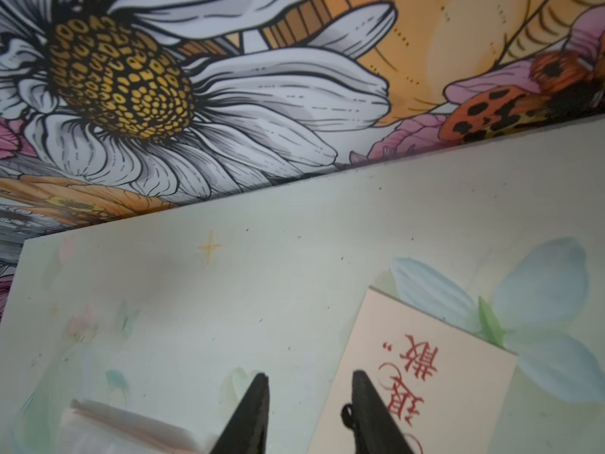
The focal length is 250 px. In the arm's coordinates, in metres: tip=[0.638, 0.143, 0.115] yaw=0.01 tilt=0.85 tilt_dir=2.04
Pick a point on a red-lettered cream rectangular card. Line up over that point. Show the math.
Red-lettered cream rectangular card: at (440, 375)
Spot straight below the gripper: (373, 350)
Offset right in the picture ≈ 0.042 m
Offset up in the picture ≈ -0.011 m
Picture right, in the arm's axes = (cos(yaw), sin(yaw)) = (cos(0.01), sin(0.01)) = (1.000, 0.010)
Picture up, in the arm's axes = (-sin(yaw), cos(yaw)) = (-0.010, 1.000)
Move = offset right × picture right + offset up × picture up = 0.042 × (1.000, 0.010) + (-0.011) × (-0.010, 1.000) = (0.042, -0.011) m
New position = tip + move = (0.638, 0.143) + (0.042, -0.011) = (0.680, 0.132) m
Length of the move = √(0.042² + (-0.011)²) = 0.043 m
Lined up before the move (within 0.02 m)? 0.043 ≥ 0.02, so no
